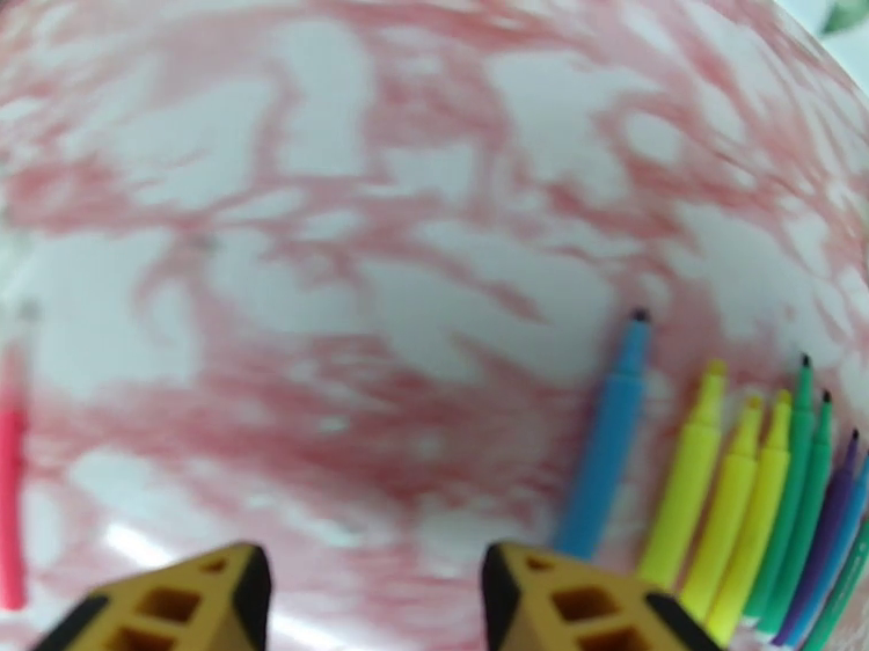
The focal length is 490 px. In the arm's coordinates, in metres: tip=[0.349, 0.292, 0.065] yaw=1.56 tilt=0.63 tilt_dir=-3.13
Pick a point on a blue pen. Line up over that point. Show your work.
Blue pen: pixel (603, 460)
Going straight down, the gripper lands at: (390, 515)
Offset right in the picture ≈ 0.069 m
Offset up in the picture ≈ 0.015 m
Picture right, in the arm's axes = (cos(yaw), sin(yaw)) = (cos(1.56), sin(1.56)) = (0.011, 1.000)
Picture up, in the arm's axes = (-sin(yaw), cos(yaw)) = (-1.000, 0.011)
Move = offset right · picture right + offset up · picture up = 0.069 · (0.011, 1.000) + 0.015 · (-1.000, 0.011) = (-0.014, 0.069) m
New position = tip + move = (0.349, 0.292) + (-0.014, 0.069) = (0.335, 0.361) m
Distance to move = √((-0.014)² + 0.069²) = 0.070 m
Lined up before moving (within 0.02 m)? 0.070 ≥ 0.02, so no
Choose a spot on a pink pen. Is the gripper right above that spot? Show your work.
Pink pen: pixel (7, 414)
Going straight down, the gripper lands at: (390, 515)
Offset right in the picture ≈ -0.149 m
Offset up in the picture ≈ 0.025 m
Picture right, in the arm's axes = (cos(yaw), sin(yaw)) = (cos(1.56), sin(1.56)) = (0.011, 1.000)
Picture up, in the arm's axes = (-sin(yaw), cos(yaw)) = (-1.000, 0.011)
Move = offset right · picture right + offset up · picture up = -0.149 · (0.011, 1.000) + 0.025 · (-1.000, 0.011) = (-0.027, -0.149) m
New position = tip + move = (0.349, 0.292) + (-0.027, -0.149) = (0.322, 0.143) m
Distance to move = √((-0.027)² + (-0.149)²) = 0.151 m
Lined up (within 0.02 m)? 0.151 ≥ 0.02, so no
